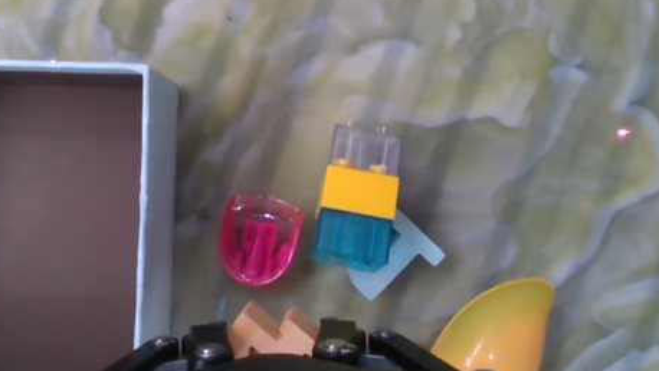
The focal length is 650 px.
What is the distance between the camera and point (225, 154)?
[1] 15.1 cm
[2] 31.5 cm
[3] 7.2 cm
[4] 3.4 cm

2

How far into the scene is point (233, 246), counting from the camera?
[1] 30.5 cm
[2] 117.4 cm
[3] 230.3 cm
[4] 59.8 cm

1

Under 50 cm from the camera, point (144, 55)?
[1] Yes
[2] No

1

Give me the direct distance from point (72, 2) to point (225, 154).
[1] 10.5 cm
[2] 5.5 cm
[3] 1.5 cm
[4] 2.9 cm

1

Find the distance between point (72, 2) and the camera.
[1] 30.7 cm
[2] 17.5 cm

1

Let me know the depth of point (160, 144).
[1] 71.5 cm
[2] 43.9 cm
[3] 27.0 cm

3

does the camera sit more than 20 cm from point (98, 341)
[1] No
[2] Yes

2

